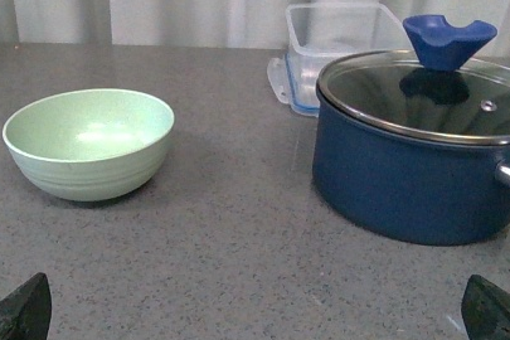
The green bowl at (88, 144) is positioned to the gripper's left.
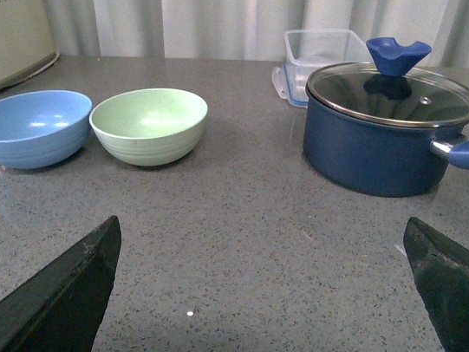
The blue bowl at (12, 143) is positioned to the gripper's left.
